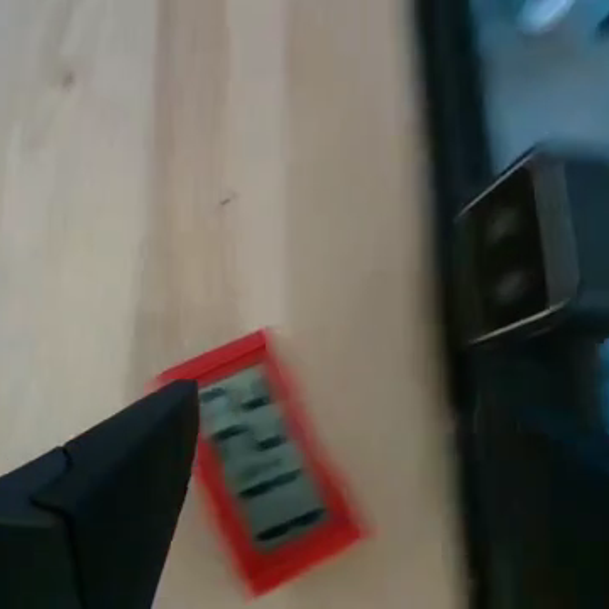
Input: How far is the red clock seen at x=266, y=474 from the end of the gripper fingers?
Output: roughly 1.8 inches
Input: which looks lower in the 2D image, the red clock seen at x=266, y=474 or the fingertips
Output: the red clock seen at x=266, y=474
